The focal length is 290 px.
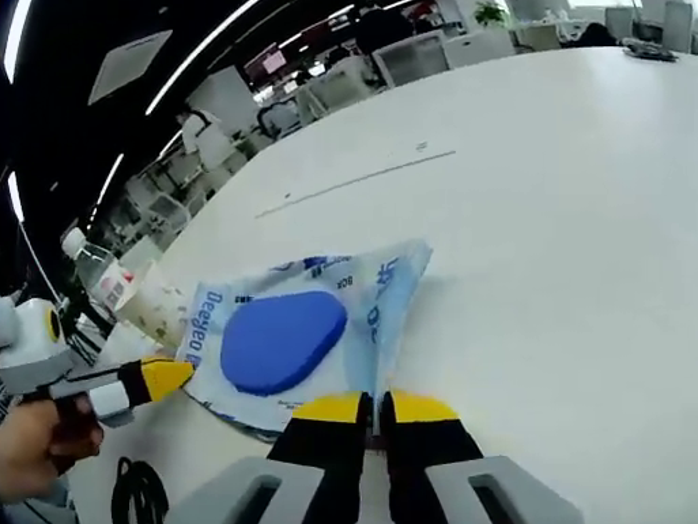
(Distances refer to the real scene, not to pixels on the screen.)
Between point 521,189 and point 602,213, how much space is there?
6.4 cm

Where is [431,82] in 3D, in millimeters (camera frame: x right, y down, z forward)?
(200, -455, 600)

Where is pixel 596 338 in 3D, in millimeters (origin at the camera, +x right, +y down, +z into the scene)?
(106, 33, 86)

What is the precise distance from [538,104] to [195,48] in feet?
16.281

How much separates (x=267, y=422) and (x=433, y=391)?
0.283 feet

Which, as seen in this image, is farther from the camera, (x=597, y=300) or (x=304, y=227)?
(x=304, y=227)

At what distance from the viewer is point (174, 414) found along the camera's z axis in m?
0.188

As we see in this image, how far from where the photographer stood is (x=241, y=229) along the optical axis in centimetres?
41.5

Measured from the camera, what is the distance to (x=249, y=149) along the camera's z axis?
315.3 cm

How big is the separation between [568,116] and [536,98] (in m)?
0.089

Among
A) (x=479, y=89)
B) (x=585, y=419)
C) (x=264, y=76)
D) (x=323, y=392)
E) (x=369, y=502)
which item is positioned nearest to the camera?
(x=585, y=419)

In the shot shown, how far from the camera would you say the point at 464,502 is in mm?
43

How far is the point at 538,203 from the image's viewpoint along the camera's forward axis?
6.27 inches

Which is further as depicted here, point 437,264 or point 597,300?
point 437,264

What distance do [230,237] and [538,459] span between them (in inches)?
17.50

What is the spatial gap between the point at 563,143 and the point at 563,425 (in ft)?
0.766

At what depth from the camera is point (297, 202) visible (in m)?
0.374

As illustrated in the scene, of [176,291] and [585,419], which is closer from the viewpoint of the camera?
[585,419]

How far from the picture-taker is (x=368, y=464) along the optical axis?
0.337ft

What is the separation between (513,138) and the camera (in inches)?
9.12

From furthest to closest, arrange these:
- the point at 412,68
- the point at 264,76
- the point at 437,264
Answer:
1. the point at 264,76
2. the point at 412,68
3. the point at 437,264

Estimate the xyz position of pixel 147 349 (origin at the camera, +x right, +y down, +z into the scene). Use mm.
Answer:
(-278, 116, 308)

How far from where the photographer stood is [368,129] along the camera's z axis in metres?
0.475
